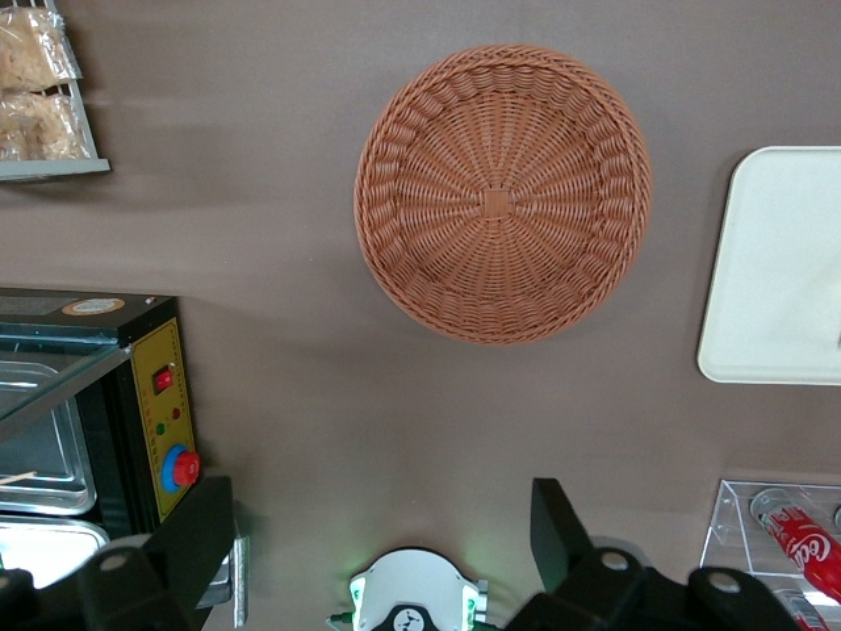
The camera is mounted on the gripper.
> Estimate the vertical offset, in the end effector's frame, from the end-effector axis to the basket at [503, 178]. Use mm. Tell me briefly.
140 mm up in the wrist view.
> What is the projected distance from the fingertips to the basket at [503, 178] along the approach direction? Use mm. Tell me briefly.
Looks like 402 mm.
> In which direction and by how much should the end effector translate sideways to align with the basket at [503, 178]? Use mm. Tell me briefly.
99 mm right, roughly.
